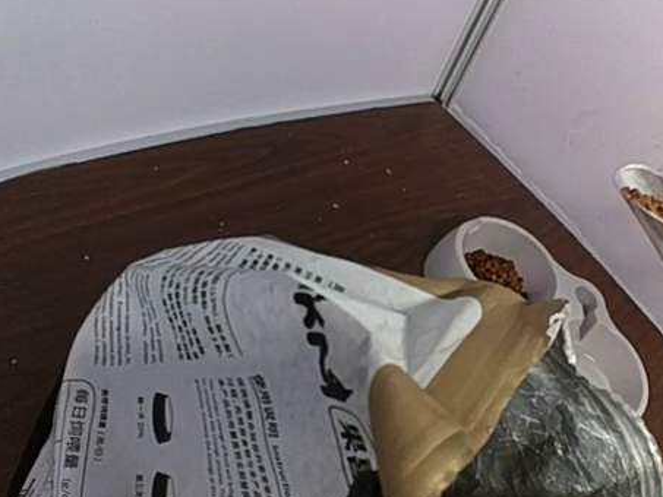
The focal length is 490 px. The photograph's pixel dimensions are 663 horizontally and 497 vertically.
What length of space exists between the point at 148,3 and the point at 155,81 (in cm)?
9.9

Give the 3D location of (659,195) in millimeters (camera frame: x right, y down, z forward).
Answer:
(239, -39, 303)

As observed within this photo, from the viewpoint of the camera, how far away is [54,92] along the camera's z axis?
45.5 centimetres

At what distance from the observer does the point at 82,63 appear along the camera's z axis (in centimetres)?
45.1

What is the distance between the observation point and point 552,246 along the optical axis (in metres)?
0.638

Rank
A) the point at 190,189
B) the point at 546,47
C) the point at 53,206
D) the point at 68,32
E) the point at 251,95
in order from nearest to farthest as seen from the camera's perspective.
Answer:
1. the point at 68,32
2. the point at 53,206
3. the point at 190,189
4. the point at 251,95
5. the point at 546,47

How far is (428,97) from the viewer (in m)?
0.833

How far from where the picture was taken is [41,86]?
439 millimetres

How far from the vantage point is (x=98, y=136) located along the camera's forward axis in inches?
20.90

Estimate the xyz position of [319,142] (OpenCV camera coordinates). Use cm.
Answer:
(-1.6, -14.0, 64.3)

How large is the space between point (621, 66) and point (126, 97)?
0.663 metres

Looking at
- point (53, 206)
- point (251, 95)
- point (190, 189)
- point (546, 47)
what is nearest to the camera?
point (53, 206)

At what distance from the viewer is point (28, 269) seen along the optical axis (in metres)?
0.404

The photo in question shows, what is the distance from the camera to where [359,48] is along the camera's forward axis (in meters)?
0.669

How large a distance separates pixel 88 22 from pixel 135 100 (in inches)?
4.66

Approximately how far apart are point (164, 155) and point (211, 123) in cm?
9.3

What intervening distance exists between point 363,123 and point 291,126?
113 millimetres

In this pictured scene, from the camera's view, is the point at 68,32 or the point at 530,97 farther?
the point at 530,97

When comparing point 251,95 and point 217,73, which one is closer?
point 217,73

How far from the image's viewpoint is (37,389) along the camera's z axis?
339 millimetres

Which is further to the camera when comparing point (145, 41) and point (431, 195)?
point (431, 195)

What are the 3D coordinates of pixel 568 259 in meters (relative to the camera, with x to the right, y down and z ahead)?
(0.328, 0.016, 0.628)

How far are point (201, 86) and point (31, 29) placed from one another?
0.226 meters
